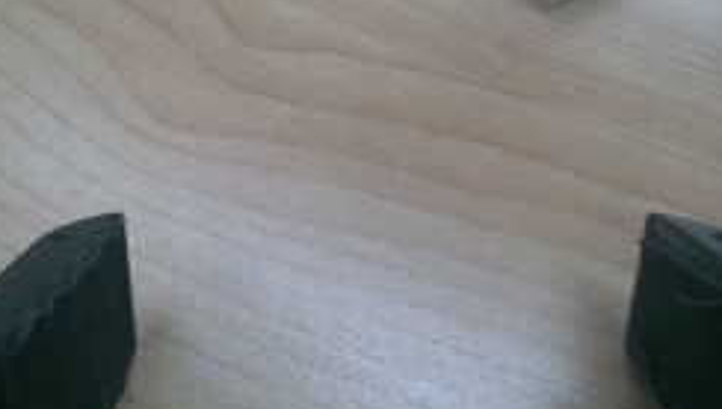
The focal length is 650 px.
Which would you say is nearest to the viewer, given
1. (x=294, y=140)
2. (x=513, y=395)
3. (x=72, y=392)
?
(x=72, y=392)

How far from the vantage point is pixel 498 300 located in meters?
0.107

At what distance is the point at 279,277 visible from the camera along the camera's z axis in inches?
4.22

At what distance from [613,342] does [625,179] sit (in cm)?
3.2

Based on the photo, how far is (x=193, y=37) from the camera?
13.3 cm

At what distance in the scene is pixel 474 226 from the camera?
0.373ft

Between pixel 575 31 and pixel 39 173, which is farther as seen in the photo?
pixel 575 31

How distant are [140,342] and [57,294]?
3.8 centimetres

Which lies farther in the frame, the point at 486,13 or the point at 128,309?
the point at 486,13

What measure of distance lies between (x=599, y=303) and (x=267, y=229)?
0.186 feet

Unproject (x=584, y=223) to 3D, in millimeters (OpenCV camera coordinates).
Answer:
(39, 3, 115)

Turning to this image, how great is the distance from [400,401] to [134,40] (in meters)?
0.090

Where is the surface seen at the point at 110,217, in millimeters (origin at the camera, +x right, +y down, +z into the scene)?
(-33, 2, 83)

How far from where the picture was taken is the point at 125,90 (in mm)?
125

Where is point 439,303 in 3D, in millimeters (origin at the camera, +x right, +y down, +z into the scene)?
(13, 16, 106)

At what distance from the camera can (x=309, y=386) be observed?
98mm

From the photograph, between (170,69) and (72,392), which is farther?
(170,69)

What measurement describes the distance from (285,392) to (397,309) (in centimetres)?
2.2

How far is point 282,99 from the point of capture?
0.126 meters

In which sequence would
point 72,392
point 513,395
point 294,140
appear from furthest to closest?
1. point 294,140
2. point 513,395
3. point 72,392

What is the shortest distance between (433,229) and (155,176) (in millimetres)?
51

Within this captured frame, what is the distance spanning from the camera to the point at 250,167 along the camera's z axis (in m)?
0.118

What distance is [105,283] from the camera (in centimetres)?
7.6
